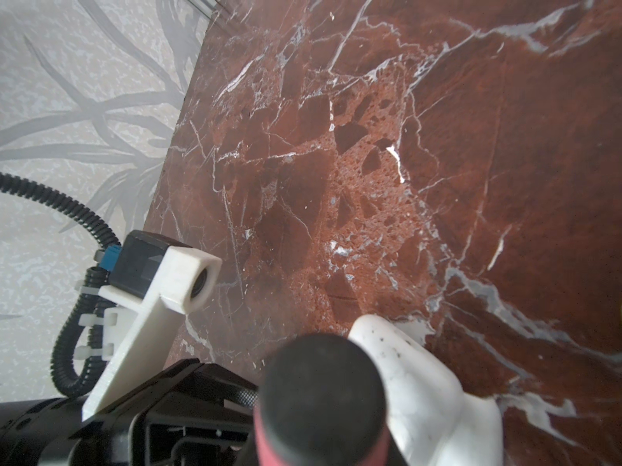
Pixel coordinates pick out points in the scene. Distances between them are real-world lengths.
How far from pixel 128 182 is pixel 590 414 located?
695 mm

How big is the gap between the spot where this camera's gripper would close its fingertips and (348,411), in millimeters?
50

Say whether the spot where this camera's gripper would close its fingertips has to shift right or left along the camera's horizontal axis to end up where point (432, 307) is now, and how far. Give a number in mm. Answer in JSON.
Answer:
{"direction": "right", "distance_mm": 58}

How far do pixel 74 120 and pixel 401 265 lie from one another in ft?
2.077

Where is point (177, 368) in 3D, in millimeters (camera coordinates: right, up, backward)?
(-91, -86, -180)

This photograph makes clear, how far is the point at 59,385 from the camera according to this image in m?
0.153

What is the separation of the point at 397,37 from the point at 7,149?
62.6 cm

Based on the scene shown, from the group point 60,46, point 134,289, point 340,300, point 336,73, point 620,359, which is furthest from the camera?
point 60,46

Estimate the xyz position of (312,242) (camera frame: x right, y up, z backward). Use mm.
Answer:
(1, -7, -194)

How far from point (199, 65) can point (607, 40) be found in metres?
0.571

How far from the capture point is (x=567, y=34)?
11.3 centimetres

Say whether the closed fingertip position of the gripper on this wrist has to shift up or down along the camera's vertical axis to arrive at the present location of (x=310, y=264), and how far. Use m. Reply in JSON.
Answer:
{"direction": "up", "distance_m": 0.030}

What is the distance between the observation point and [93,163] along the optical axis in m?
0.523

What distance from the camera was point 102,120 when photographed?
518mm

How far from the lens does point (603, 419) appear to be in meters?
0.083

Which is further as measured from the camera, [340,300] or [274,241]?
[274,241]

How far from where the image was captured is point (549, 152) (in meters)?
0.109

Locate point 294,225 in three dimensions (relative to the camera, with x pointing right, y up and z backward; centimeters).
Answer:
(-1.3, 0.6, -21.2)

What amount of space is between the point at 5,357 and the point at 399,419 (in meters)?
0.740

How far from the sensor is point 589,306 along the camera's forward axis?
0.298ft

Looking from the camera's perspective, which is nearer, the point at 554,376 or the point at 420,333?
the point at 554,376

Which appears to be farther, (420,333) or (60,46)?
(60,46)

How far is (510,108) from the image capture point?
0.123 m

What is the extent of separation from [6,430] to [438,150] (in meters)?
0.263

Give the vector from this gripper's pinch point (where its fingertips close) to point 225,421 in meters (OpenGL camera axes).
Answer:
(-0.042, -0.034, -0.033)

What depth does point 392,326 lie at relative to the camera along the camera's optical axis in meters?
0.130

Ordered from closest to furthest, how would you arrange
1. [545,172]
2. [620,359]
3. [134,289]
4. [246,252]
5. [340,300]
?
[620,359] → [545,172] → [134,289] → [340,300] → [246,252]
